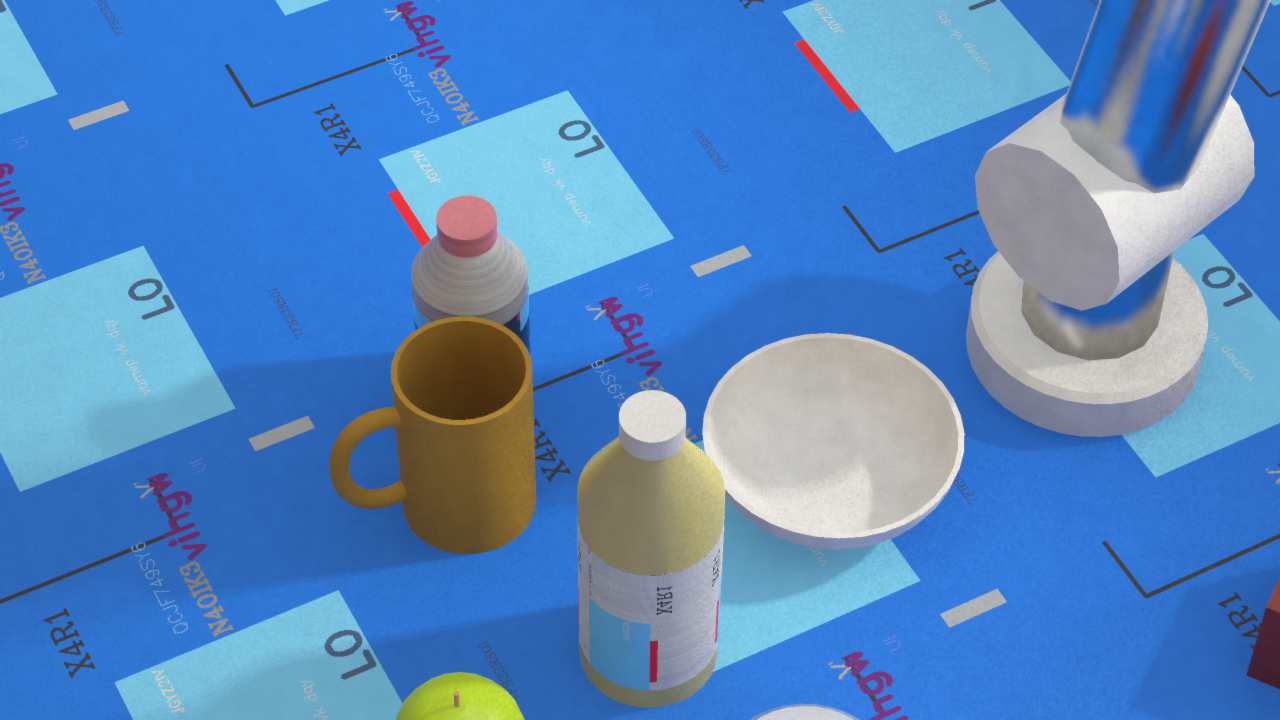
So how far away from us is the mug at pixel (x=454, y=461) in this picture?
1.46 m.
Could you estimate how far the bottle at pixel (x=650, y=558) is from the camera?
1.37 m.
Calculate the distance from the bowl at pixel (x=833, y=440) to the bottle at pixel (x=650, y=558).
0.22 m.
Estimate depth: point (x=334, y=14).
1.77 m.
Give the depth of point (x=440, y=715) relative to the camera.
1.39 m.
Estimate the distance from the camera to the bowl at pixel (x=833, y=440).
1.56 m.
